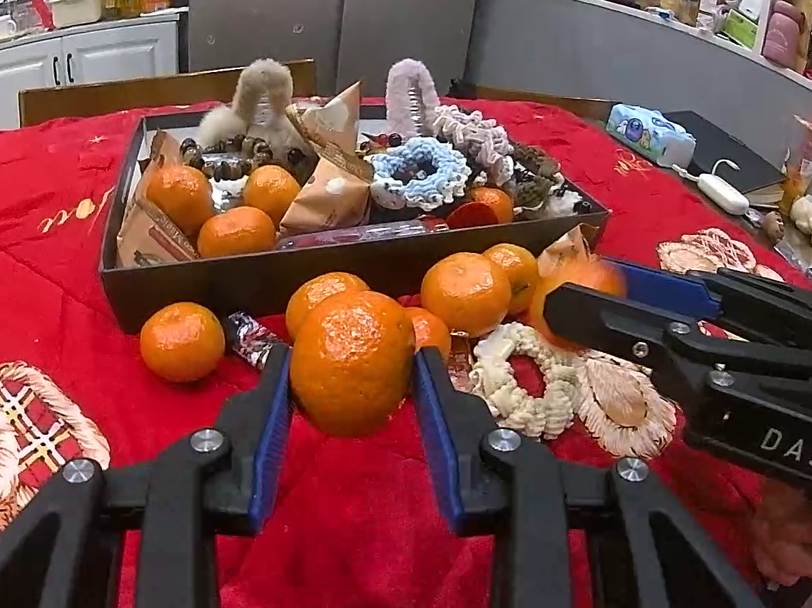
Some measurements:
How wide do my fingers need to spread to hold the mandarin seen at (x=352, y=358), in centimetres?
It's about 3.1 centimetres across.
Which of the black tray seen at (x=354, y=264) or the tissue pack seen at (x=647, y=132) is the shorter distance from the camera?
The black tray.
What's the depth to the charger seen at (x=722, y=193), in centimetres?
44.8 centimetres.
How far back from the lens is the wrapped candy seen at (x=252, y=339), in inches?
That's 7.4 inches.
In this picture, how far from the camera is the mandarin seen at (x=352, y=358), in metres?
It's 0.101 metres away.
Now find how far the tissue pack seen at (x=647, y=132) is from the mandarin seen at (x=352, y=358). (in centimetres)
Close to 67.0 centimetres.
